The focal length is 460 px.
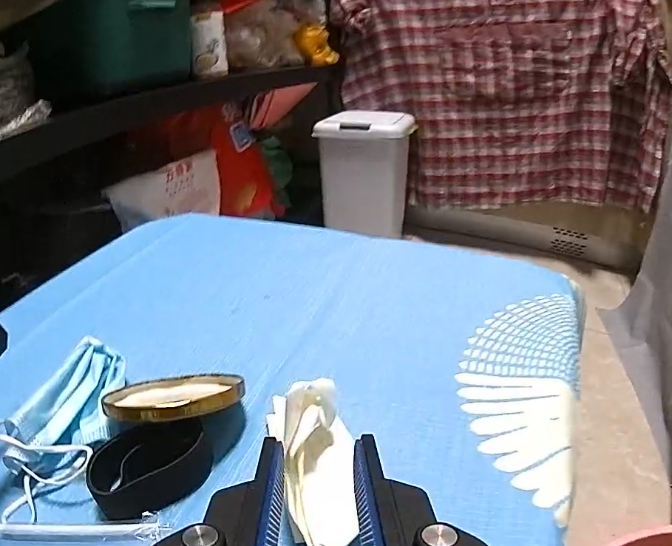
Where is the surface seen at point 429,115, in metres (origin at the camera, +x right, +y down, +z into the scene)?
(0.229, -0.393, 1.061)

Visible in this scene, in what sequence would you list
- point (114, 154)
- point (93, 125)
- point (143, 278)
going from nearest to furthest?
1. point (143, 278)
2. point (93, 125)
3. point (114, 154)

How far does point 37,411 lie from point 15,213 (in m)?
0.463

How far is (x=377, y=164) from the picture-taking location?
0.961 metres

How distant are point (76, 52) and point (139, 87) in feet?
0.364

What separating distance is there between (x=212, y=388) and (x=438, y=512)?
12.7 cm

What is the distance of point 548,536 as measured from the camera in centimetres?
16.3

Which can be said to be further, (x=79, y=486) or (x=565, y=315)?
(x=565, y=315)

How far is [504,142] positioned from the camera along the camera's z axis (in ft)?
3.352

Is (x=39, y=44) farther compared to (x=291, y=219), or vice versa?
(x=291, y=219)

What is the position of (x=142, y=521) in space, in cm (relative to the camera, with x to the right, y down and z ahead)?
(-9.0, 11.3, 17.3)

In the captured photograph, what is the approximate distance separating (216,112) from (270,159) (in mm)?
259

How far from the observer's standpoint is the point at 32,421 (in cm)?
18.9

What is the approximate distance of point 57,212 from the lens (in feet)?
1.805

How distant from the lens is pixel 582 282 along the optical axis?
41.09 inches

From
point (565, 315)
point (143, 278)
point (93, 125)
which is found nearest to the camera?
point (565, 315)

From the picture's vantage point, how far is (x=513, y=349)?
292 mm

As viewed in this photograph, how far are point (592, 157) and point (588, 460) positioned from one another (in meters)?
0.706

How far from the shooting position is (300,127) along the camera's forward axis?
1.140 metres

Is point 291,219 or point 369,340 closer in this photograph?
point 369,340

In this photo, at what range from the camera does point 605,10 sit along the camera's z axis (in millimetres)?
777

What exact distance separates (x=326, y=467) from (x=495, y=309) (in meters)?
0.214

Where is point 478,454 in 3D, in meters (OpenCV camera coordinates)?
(0.075, 0.091, 0.211)
